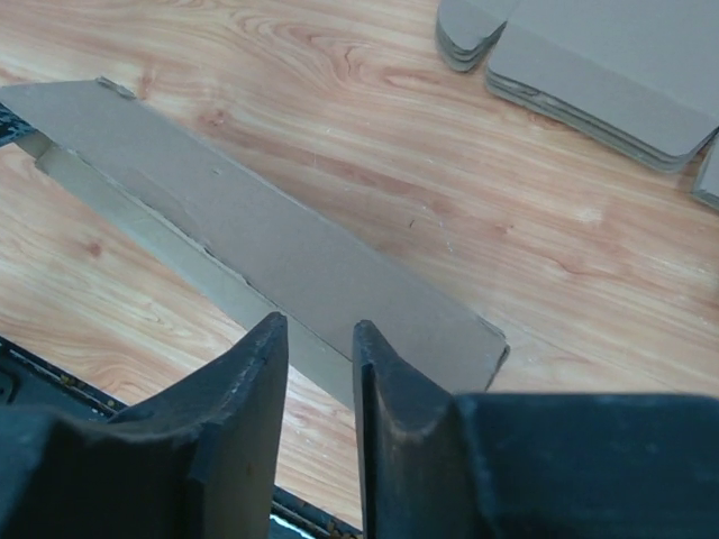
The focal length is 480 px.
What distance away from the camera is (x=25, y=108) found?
0.22 meters

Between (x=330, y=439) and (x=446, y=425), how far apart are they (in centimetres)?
37.6

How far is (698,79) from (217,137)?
397mm

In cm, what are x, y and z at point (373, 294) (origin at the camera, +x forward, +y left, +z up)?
(20.0, -0.6, -1.0)

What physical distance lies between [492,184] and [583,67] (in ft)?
0.37

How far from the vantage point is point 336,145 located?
16.66 inches

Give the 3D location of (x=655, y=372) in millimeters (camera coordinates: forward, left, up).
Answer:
(356, -214, -74)

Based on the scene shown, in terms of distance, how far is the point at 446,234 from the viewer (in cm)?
39.6

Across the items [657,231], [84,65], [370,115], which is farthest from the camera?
[84,65]

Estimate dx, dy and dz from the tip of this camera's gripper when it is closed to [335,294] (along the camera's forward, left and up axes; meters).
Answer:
(0.047, -0.003, 0.007)

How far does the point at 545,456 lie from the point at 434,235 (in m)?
0.37

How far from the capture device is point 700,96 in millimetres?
369

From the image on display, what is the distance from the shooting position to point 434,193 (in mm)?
403

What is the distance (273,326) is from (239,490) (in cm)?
5.2

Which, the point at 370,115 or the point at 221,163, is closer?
the point at 221,163

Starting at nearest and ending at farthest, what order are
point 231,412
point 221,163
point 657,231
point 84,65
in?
point 231,412, point 221,163, point 657,231, point 84,65

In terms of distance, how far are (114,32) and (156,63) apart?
0.07 metres

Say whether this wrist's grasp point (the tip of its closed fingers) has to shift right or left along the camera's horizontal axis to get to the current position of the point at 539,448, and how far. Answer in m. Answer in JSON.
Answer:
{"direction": "right", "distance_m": 0.025}

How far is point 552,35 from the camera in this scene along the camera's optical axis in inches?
15.60

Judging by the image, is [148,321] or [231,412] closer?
[231,412]

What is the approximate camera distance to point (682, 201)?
1.213ft

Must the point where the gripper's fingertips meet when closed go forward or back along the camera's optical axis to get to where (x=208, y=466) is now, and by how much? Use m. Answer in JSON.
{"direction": "back", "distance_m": 0.086}

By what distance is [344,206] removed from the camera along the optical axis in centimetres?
41.4

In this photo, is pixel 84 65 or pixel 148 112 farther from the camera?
pixel 84 65

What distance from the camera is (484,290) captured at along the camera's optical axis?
385 mm

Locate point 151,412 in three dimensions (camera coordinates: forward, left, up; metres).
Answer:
(0.073, 0.032, -0.022)

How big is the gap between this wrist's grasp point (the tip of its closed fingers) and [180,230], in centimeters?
8.6
